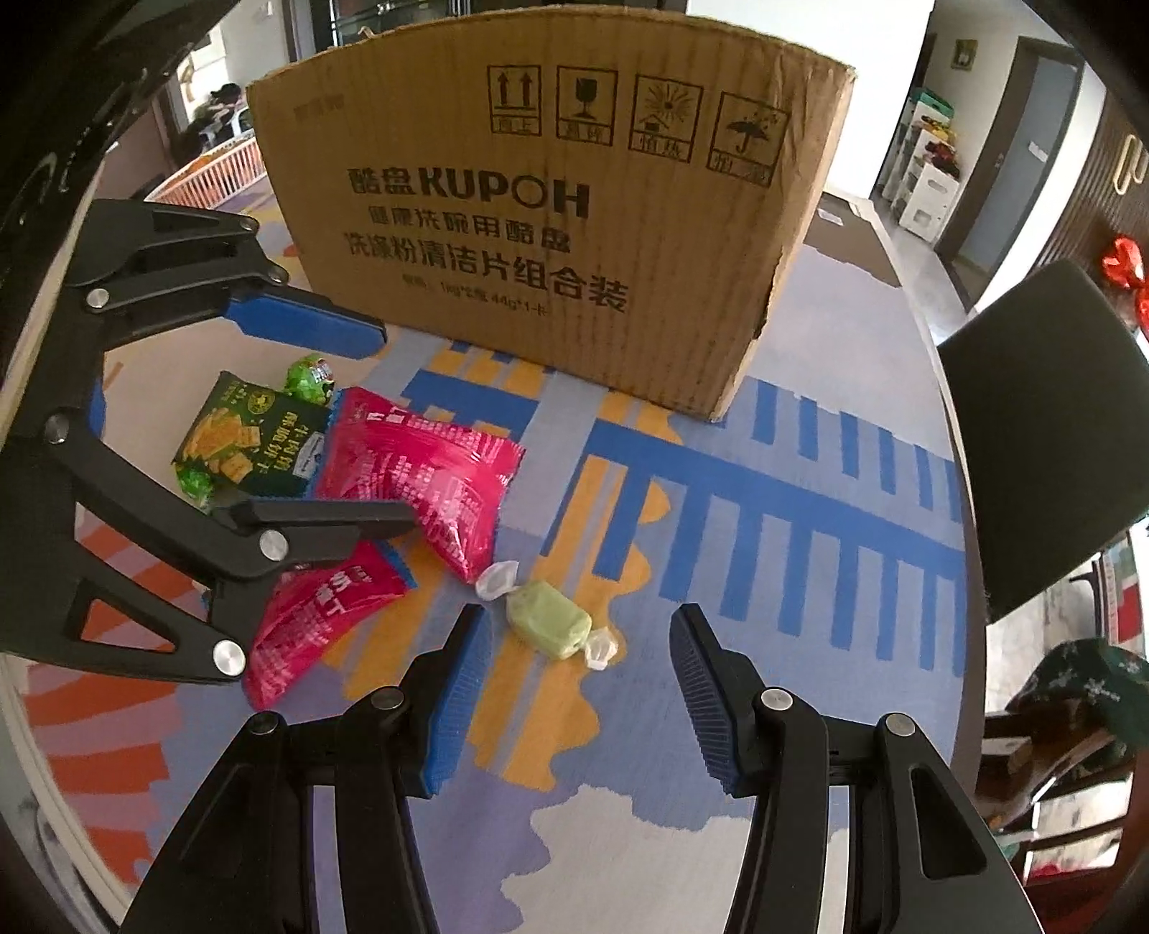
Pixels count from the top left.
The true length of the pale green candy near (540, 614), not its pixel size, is 28 mm.
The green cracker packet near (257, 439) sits 146 mm from the camera.
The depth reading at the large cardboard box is 107 mm.
